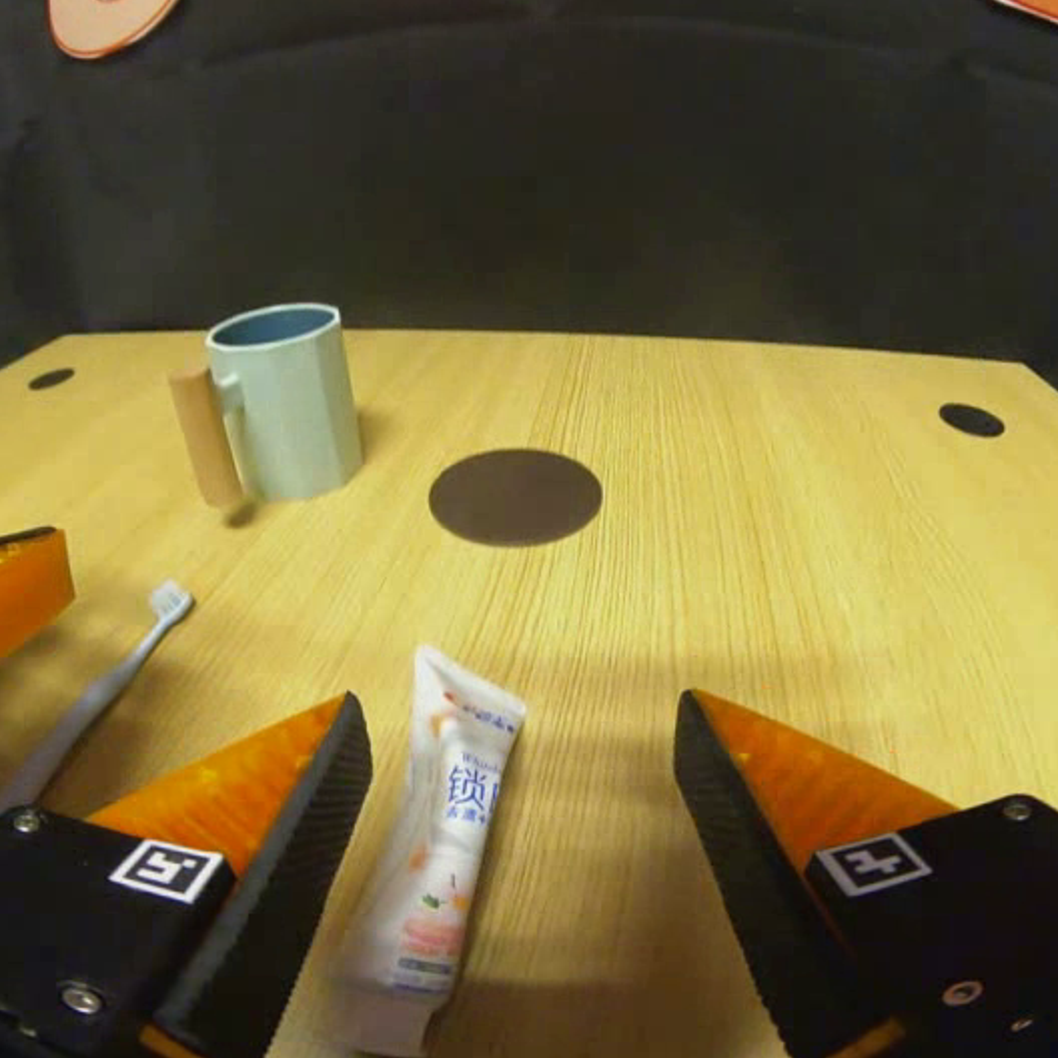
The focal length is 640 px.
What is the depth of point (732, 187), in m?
0.43
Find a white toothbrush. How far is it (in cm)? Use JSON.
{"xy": [171, 600], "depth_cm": 26.5}
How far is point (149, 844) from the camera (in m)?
0.07
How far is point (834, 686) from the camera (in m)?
0.21
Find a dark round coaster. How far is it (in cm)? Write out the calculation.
Location: (517, 493)
Endpoints: (429, 497), (600, 497)
Apparent span = 600 - 429 = 171 px
Physical span ≈ 9.0 cm
Depth = focal length · physical span / apparent span = 640 · 9.0 / 171 = 33.7 cm
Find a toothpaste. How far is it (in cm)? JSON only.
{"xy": [437, 860], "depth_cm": 13.9}
